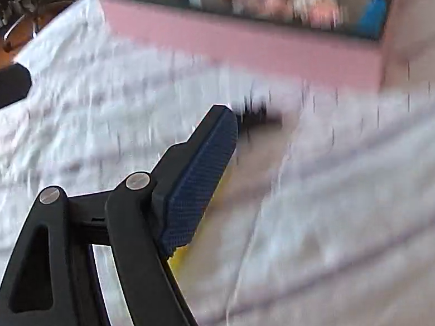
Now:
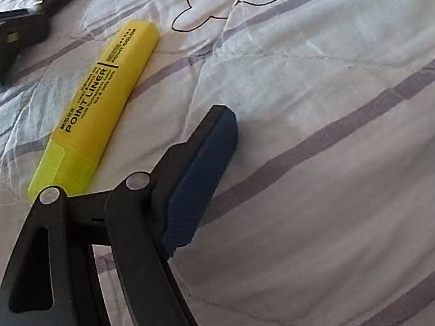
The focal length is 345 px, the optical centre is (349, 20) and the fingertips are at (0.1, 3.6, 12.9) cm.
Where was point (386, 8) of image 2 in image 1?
[400, 177]
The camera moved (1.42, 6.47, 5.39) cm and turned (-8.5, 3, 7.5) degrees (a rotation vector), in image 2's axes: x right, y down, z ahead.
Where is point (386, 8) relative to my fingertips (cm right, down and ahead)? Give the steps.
Match in image 1: (400, 177)
Lens distortion: too large to triangulate
Depth ~ 14.9 cm
Right of the camera = (x - centre x) * depth / focal length = (386 - 349) * 14.9 / 345 = 1.6 cm
Down from the camera = (y - centre y) * depth / focal length = (8 - 20) * 14.9 / 345 = -0.5 cm
Offset = (right, down, depth) - fingertips = (1.6, -0.5, 14.9) - (0.1, 3.6, 12.9) = (1.5, -4.1, 2.0) cm
Is that point where the fingertips would close? no
